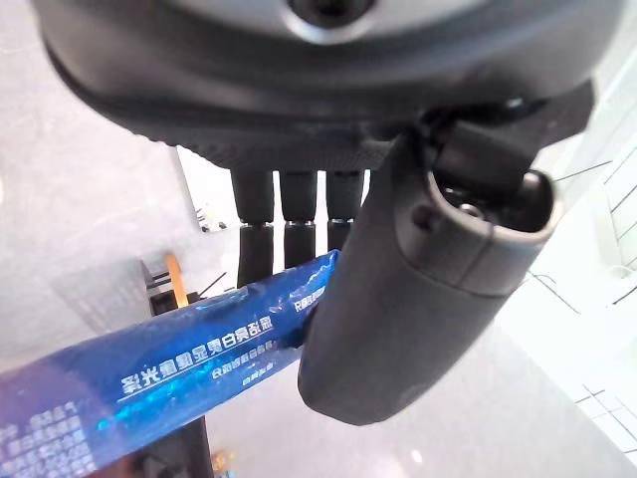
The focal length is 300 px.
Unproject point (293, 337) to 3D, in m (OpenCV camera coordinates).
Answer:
(-0.010, 0.032, 0.107)

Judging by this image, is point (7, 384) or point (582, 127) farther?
point (7, 384)

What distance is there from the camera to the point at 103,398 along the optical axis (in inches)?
3.07

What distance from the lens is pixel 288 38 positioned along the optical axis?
42 mm

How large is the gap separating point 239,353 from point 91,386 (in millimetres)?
39

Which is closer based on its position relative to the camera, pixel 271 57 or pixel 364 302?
pixel 271 57

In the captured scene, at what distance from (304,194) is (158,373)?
0.087 metres

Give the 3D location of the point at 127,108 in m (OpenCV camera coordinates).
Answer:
(-0.034, -0.025, 0.053)

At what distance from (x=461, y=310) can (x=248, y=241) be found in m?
0.102

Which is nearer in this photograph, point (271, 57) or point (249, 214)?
point (271, 57)

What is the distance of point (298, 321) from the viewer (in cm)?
10.9

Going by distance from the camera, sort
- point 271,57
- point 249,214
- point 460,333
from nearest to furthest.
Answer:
point 271,57 → point 460,333 → point 249,214

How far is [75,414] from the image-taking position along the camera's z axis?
2.93 inches

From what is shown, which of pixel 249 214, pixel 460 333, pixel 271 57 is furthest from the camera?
pixel 249 214

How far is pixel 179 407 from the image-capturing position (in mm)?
88

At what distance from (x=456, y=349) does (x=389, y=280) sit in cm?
2.5

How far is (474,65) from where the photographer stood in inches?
1.72

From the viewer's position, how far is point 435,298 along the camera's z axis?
60 millimetres

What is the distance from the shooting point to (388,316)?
6.6cm

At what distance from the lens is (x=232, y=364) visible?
9.6 cm

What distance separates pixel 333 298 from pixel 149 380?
57 millimetres

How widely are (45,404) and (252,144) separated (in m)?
0.081

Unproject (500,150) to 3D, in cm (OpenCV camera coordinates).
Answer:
(3.0, -1.6, 5.1)
